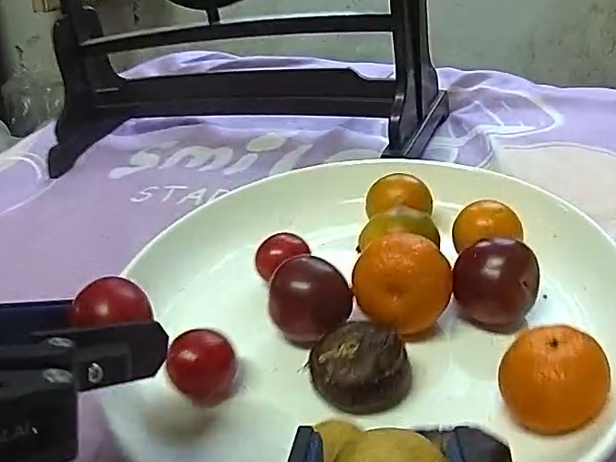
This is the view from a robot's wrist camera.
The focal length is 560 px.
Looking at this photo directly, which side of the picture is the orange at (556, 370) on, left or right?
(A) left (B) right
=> (B)
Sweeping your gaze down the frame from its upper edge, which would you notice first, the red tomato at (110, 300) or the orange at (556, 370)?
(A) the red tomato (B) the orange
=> (A)
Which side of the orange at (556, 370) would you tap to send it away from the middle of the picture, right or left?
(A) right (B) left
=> (B)
